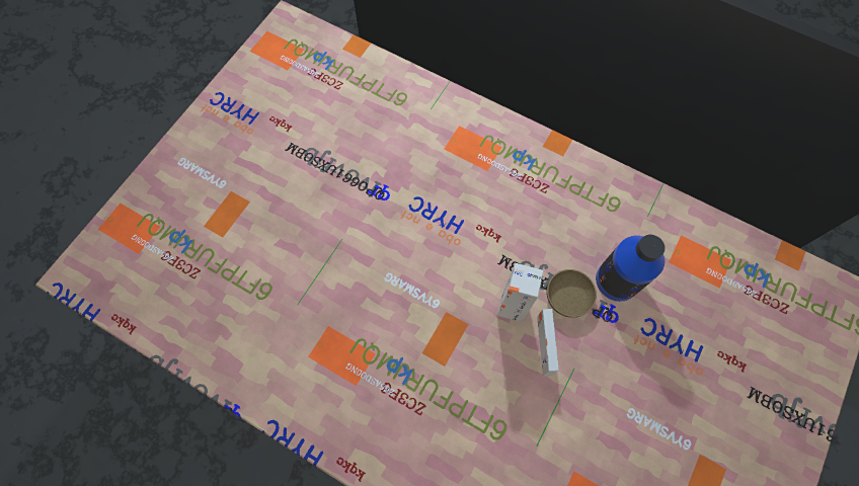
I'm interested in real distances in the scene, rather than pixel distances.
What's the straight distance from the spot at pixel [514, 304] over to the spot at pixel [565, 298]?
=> 0.11 m
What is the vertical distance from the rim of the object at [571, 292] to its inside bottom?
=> 0.02 m
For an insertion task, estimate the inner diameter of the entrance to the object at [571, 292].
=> 0.06 m
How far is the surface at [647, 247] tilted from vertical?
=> 89 deg
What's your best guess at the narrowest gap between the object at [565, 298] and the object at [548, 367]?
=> 0.01 m
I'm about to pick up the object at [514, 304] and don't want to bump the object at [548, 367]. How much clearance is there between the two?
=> 0.02 m
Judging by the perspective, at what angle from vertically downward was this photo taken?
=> 21 deg
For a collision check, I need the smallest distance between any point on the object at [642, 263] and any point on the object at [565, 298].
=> 0.01 m
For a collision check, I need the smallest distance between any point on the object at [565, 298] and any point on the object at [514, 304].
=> 0.02 m
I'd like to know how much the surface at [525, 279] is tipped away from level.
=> 0 deg
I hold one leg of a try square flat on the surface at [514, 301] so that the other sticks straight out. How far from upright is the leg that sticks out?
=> 90 deg
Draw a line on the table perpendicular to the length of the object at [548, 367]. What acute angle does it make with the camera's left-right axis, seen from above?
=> 2 deg
